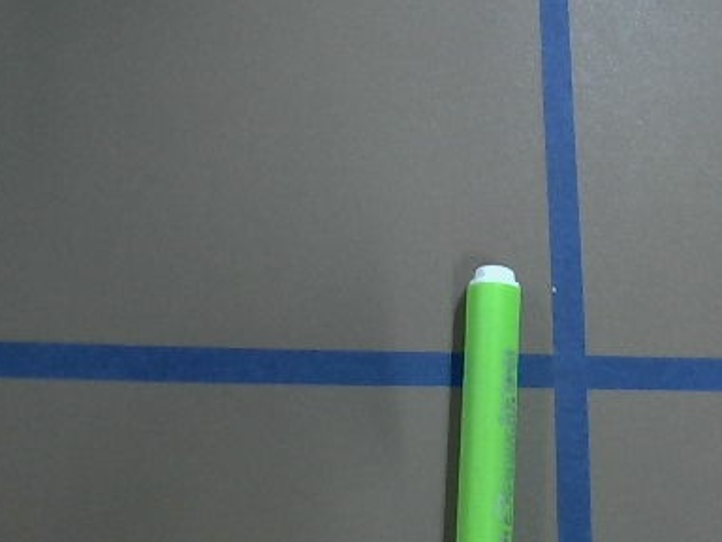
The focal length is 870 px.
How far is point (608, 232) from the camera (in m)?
0.276
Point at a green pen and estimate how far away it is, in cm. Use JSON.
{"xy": [493, 296], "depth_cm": 25.3}
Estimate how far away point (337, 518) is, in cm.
24.3
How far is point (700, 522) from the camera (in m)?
0.256
